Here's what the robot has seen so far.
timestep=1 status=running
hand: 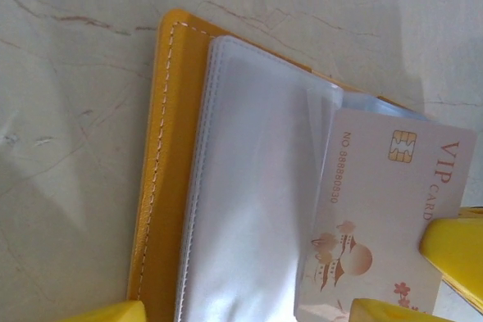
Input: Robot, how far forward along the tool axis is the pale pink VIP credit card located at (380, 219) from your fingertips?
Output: 38mm
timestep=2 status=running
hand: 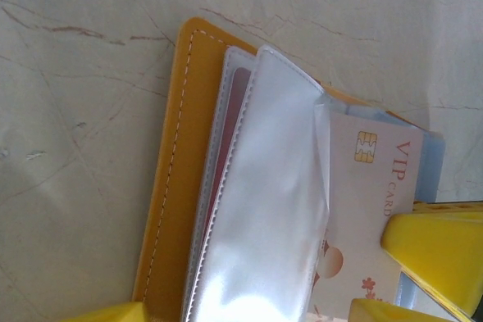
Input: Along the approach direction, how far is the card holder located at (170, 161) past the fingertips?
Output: 18mm
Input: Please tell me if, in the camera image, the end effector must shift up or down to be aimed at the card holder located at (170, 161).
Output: up
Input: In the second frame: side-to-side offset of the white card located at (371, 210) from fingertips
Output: 52mm right
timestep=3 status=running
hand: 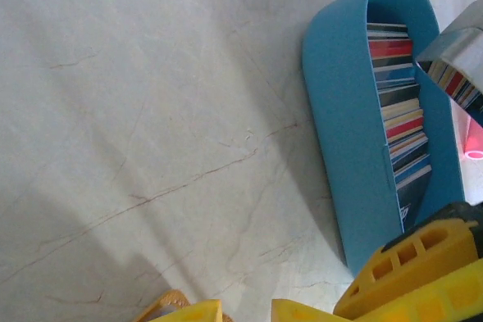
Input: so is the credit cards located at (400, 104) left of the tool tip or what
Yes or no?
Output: no
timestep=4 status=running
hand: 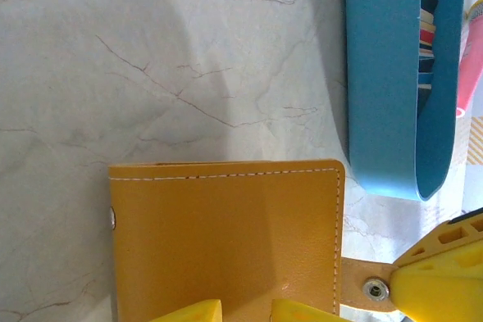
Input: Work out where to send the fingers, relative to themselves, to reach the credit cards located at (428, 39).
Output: 131mm right, then 73mm up, then 185mm forward
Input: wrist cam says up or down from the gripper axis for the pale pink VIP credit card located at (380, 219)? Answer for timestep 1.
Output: up
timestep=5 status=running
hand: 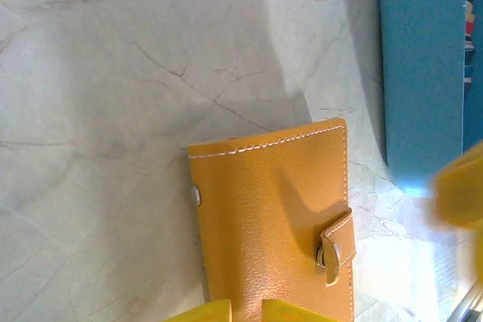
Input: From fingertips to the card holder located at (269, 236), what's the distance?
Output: 27mm
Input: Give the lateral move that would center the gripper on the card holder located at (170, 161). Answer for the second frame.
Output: 21mm left
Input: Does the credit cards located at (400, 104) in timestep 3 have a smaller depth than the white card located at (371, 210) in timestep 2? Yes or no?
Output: no
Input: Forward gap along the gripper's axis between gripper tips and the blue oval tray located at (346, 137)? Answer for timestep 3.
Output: 98mm
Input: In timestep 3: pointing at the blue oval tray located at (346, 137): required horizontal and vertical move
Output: 54mm right, then 25mm up
